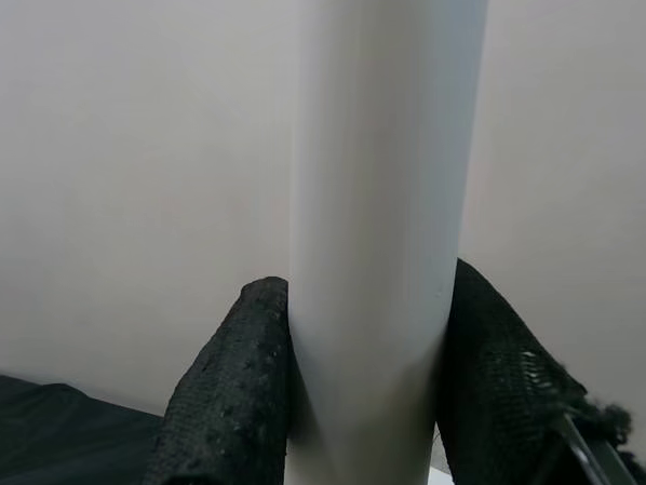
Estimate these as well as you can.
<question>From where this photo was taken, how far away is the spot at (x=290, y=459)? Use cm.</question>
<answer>7.8 centimetres</answer>
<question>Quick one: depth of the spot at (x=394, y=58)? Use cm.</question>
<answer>5.7 centimetres</answer>
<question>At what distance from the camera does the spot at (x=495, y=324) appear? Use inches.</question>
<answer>2.6 inches</answer>
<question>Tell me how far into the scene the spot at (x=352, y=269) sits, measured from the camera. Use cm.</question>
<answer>6.3 centimetres</answer>
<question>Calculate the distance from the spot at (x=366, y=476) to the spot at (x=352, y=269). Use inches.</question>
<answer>1.5 inches</answer>
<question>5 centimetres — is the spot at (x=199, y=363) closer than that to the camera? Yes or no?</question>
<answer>No</answer>
